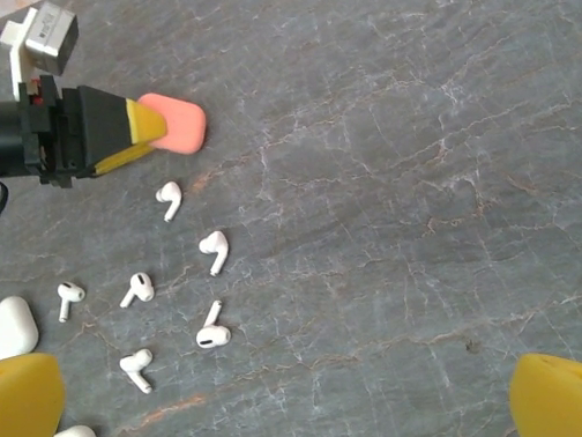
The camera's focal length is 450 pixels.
- How far off is the spot at [568, 98] from whoever took this picture?
- 28 cm
- How far off is the spot at [441, 402] from whoever took this picture?
- 25 cm
- How far off is the spot at [401, 202] from whoever took this picture?
- 30 cm
- How far off is the spot at [229, 121] from whoever took this picture?
- 39 cm
- How far off is the spot at [89, 432] from whoever took this picture?
- 33 cm
- How far off is the spot at [328, 298] from whoever took this picture?
- 30 cm
- Find the distance between the spot at [281, 256] and the camera.
- 32 cm
